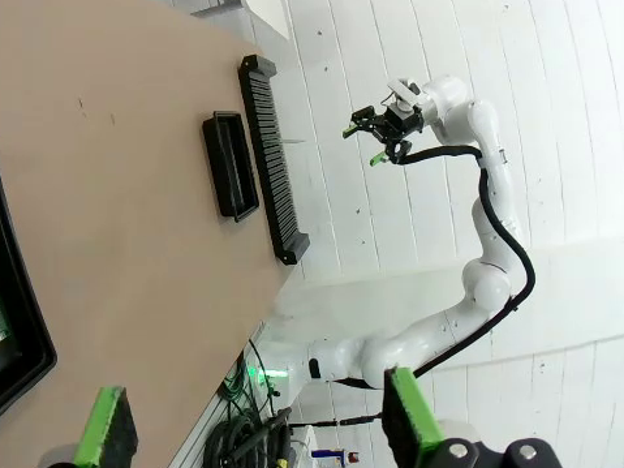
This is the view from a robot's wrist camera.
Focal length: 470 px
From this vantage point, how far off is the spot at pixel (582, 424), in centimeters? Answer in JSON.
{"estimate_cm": 226.3}
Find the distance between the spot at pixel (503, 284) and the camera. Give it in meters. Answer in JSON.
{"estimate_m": 1.003}
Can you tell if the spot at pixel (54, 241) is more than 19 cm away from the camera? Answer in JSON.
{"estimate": true}
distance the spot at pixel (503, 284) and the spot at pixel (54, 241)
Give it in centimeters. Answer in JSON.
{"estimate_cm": 92.0}
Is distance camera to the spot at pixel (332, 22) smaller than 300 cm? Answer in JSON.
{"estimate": true}
